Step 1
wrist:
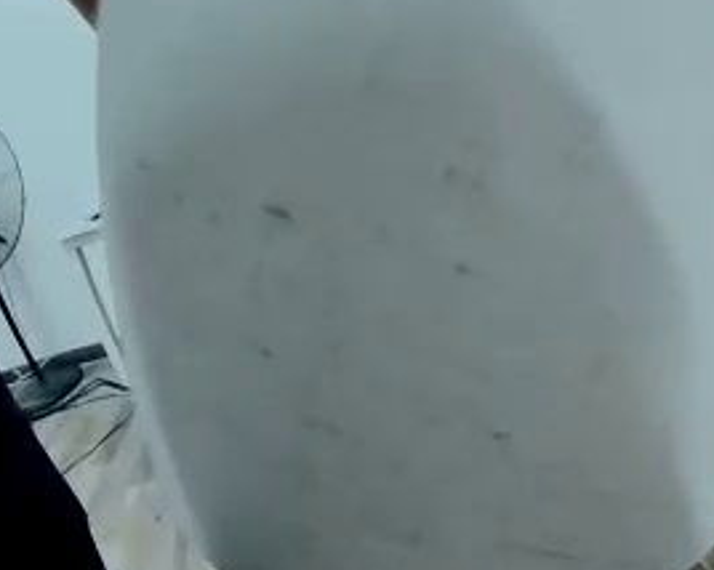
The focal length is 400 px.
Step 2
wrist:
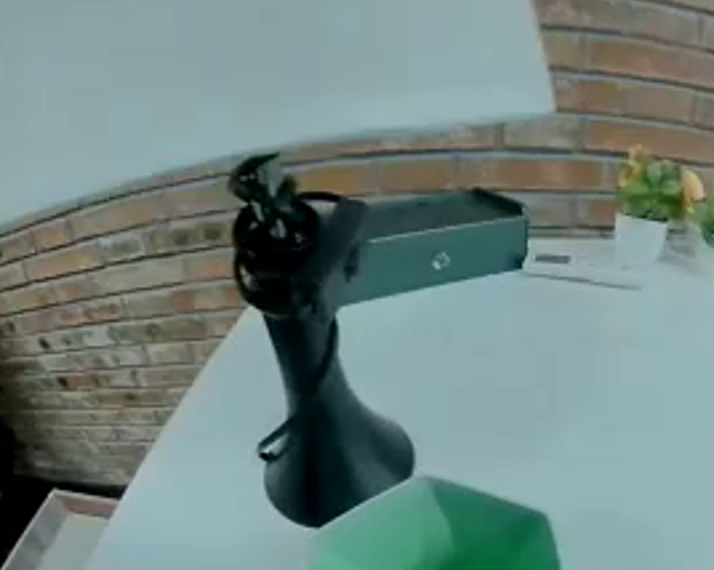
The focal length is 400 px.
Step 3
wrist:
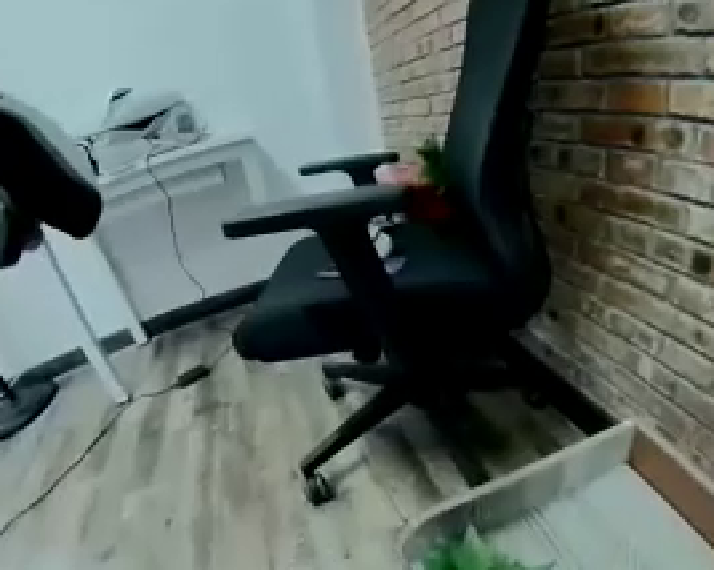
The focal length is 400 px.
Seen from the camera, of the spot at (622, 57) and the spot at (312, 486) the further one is the spot at (312, 486).
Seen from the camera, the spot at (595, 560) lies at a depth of 28 centimetres.
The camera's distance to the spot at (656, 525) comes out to 29 centimetres.
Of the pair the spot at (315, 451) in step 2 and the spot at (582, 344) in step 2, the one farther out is the spot at (582, 344) in step 2.
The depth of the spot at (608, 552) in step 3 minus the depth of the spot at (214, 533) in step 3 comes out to -56 centimetres.
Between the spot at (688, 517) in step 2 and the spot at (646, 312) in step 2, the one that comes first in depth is the spot at (688, 517) in step 2.
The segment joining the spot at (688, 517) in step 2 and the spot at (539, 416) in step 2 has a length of 12 centimetres.
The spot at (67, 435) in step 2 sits 107 centimetres from the camera.
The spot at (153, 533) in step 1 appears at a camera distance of 103 centimetres.
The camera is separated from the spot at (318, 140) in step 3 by 182 centimetres.
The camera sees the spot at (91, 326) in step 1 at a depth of 215 centimetres.
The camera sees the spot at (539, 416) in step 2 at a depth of 26 centimetres.
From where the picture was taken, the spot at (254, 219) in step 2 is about 18 centimetres away.
